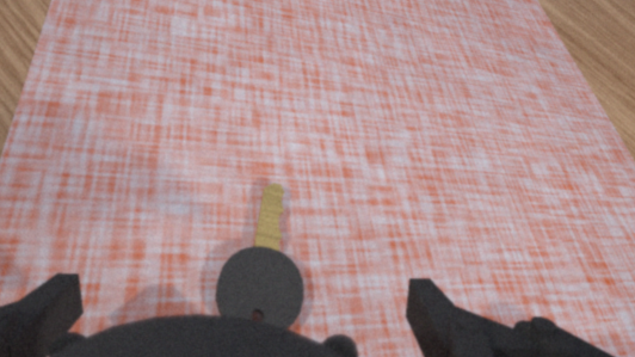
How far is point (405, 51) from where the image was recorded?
0.22m

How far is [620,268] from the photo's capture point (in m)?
0.19

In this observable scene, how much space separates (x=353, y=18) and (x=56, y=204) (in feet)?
0.55

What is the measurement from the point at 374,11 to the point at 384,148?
0.310 ft

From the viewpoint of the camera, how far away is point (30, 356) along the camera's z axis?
0.08 metres

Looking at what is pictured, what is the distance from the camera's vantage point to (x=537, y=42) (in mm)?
272

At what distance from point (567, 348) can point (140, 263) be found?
0.354 ft

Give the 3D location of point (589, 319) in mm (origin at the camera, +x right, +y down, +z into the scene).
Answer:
(107, 56, 169)

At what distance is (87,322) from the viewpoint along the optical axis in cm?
10.9

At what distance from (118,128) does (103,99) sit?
14mm

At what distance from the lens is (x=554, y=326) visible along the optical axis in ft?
0.27

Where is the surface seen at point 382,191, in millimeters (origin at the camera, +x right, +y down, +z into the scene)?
(26, 5, 166)

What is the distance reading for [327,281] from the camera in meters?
0.14

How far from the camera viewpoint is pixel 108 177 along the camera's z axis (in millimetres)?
130

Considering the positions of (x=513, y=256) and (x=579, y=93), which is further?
(x=579, y=93)

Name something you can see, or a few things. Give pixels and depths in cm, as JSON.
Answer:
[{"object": "key", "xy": [263, 272], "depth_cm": 12.9}]
